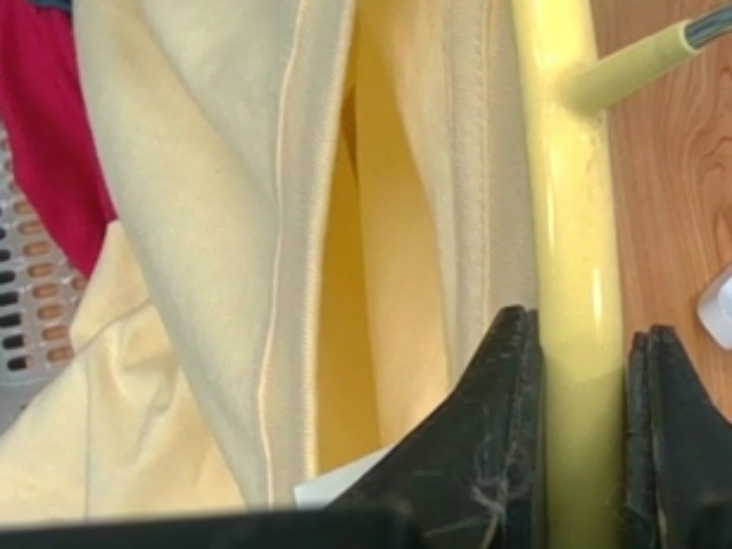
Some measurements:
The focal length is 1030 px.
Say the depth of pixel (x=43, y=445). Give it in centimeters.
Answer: 36.6 cm
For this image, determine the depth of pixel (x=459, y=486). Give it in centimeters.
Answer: 8.6 cm
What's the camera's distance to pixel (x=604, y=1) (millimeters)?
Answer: 548 mm
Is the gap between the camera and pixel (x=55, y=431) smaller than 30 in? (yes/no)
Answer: yes
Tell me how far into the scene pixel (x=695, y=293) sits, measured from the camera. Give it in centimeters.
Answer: 55.2 cm
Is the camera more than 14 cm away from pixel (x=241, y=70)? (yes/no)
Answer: yes
